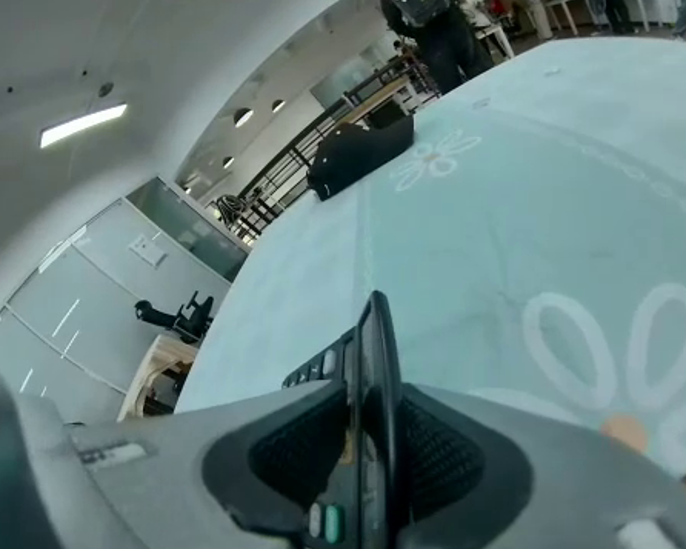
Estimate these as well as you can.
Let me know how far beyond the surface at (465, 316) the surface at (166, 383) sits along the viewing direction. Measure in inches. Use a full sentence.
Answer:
Taking the surface at (465, 316) as the reference, the surface at (166, 383) is farther away by 84.4 in.
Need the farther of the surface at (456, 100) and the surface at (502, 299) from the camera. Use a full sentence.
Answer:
Between the surface at (456, 100) and the surface at (502, 299), the greater distance from the camera belongs to the surface at (456, 100).
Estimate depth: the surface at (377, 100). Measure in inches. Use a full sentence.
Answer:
Looking through the camera, the surface at (377, 100) is about 84.0 in away.
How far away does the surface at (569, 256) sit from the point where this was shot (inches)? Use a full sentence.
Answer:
Relative to the camera, the surface at (569, 256) sits at a depth of 4.4 in.
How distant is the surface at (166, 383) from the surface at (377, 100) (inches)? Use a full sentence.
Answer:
Measured in 3D, the distance from the surface at (377, 100) to the surface at (166, 383) is 156.1 in.
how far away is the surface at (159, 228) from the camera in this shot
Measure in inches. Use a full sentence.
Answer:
The distance from the camera to the surface at (159, 228) is 124.8 in.
